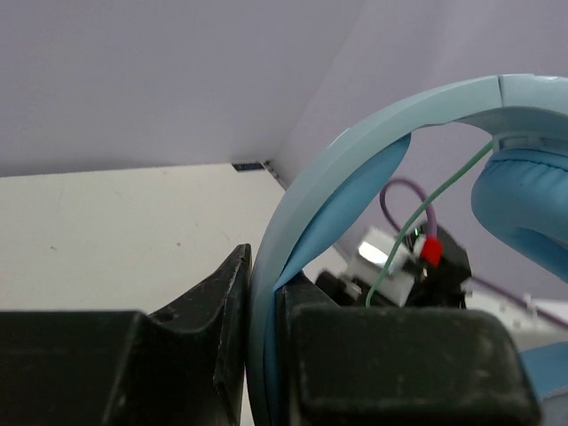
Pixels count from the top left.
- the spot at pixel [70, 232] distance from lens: 58.0 cm
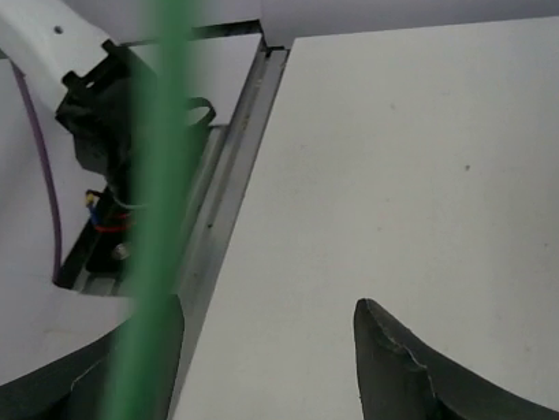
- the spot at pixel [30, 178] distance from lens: 62.5 cm
